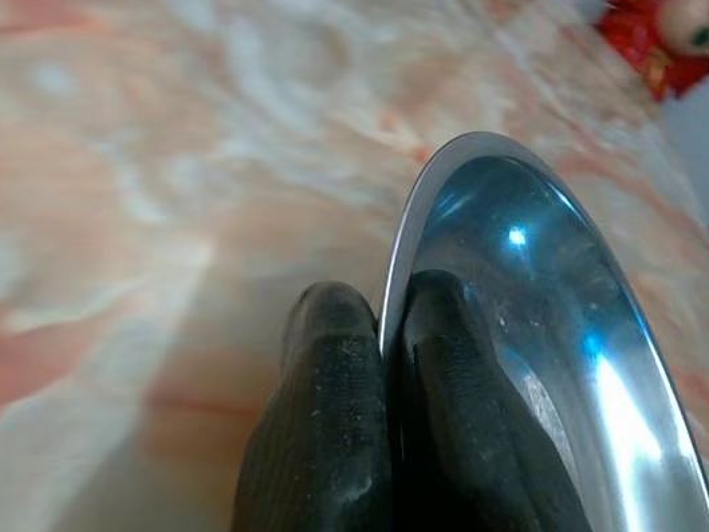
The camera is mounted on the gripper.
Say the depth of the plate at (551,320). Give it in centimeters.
Around 20.0cm.
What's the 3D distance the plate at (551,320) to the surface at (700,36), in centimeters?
Around 116.9cm.
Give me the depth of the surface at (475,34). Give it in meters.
Around 0.433m.
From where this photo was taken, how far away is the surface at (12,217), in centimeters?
Around 13.2cm.
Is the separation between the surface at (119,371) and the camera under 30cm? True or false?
True.
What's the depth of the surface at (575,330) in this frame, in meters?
Around 0.204m.
